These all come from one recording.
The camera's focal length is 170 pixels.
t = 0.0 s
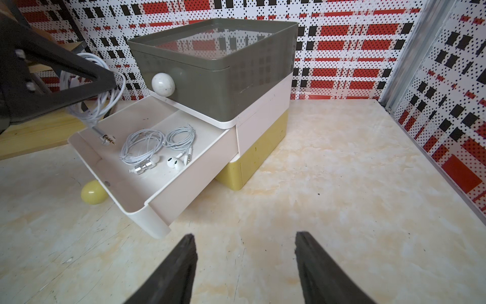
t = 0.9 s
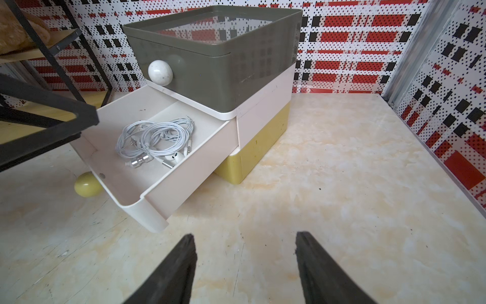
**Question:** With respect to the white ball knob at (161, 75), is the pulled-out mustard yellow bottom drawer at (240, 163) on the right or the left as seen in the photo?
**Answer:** Right

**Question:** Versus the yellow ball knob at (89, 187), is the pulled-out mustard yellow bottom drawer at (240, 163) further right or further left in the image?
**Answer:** Right

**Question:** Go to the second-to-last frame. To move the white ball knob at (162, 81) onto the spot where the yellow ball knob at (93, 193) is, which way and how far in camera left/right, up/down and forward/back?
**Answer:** Left 76 millimeters, down 133 millimeters, back 17 millimeters

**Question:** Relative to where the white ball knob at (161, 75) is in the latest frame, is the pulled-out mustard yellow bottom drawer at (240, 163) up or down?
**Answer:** Down

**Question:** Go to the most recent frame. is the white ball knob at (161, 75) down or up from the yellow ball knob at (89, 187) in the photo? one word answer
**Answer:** Up

